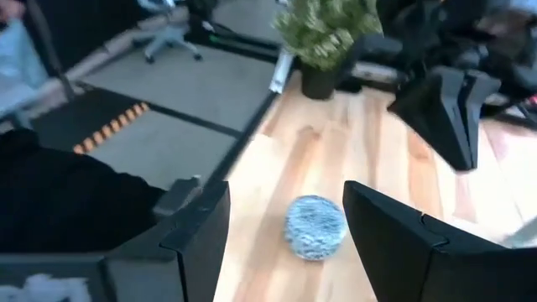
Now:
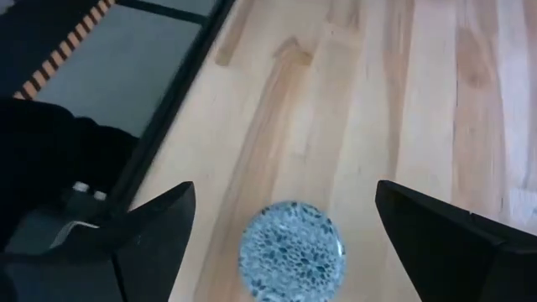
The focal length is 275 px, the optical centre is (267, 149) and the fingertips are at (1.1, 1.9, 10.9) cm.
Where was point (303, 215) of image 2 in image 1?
[322, 201]
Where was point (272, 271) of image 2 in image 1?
[306, 224]
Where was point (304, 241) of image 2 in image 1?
[323, 212]
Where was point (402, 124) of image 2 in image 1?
[377, 176]
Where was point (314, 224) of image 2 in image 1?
[328, 205]
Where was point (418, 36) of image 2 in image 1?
[384, 132]
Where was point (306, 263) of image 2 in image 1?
[325, 222]
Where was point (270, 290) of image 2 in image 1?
[306, 233]
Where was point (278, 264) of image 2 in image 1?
[310, 222]
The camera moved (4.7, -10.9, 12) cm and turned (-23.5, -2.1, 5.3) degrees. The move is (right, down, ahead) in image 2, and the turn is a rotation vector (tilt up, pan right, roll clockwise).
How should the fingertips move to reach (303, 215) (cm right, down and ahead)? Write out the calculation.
Match in image 1: (322, 201)
Lens distortion: small
With the camera's turn undone = (322, 201) rotated by (23.5, 2.1, -5.3) degrees = (333, 81)
Disparity in y = 81 - 215 = -134 px
Pixels from centre = 81 - 149 = -68 px
Depth = (focal length * move down - pixels from centre * move ahead) / disparity = (275 * (-10.9) - (-68) * 12) / (-134) = (-2997.5 - (-816)) / (-134) = -2181.5 / (-134) = 16.3 cm
Right of the camera = (x - centre x) * depth / focal length = (303 - 267) * 16.3 / 275 = 2.1 cm
Down from the camera = (y - centre y) * depth / focal length = (215 - 149) * 16.3 / 275 = 3.9 cm
Offset = (right, down, depth) - fingertips = (2.1, 3.9, 16.3) - (1.1, 1.9, 10.9) = (1.0, 2.0, 5.4) cm
Between the fingers? no
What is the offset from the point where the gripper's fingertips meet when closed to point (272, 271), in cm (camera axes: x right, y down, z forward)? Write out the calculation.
Match in image 1: (306, 224)
Lens distortion: small
With the camera's turn undone = (306, 224) rotated by (23.5, 2.1, -5.3) degrees = (317, 105)
Disparity in y = 105 - 271 = -166 px
Pixels from centre = 105 - 149 = -44 px
Depth = (focal length * move down - pixels from centre * move ahead) / disparity = (275 * (-10.9) - (-44) * 12) / (-166) = (-2997.5 - (-528)) / (-166) = -2469.5 / (-166) = 14.9 cm
Right of the camera = (x - centre x) * depth / focal length = (272 - 267) * 14.9 / 275 = 0.3 cm
Down from the camera = (y - centre y) * depth / focal length = (271 - 149) * 14.9 / 275 = 6.6 cm
Offset = (right, down, depth) - fingertips = (0.3, 6.6, 14.9) - (1.1, 1.9, 10.9) = (-0.8, 4.7, 4.0) cm
Between the fingers? no
